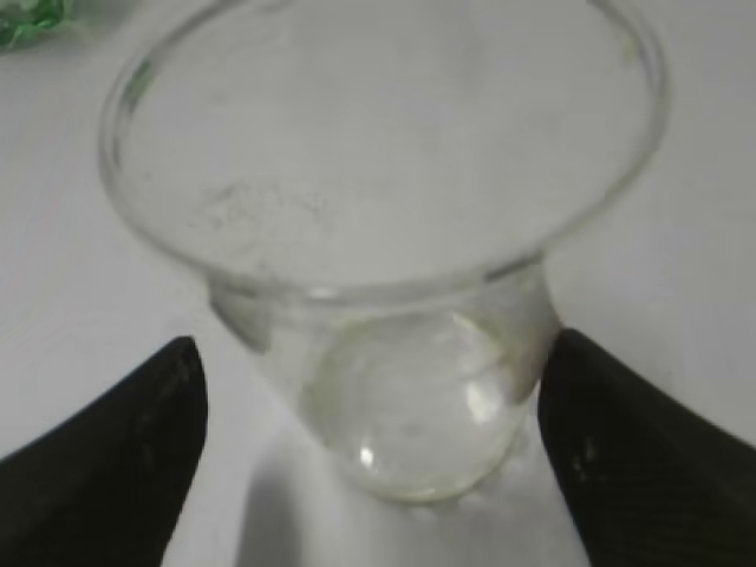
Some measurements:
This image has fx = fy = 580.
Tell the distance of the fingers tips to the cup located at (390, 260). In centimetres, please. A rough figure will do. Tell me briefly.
About 6cm.
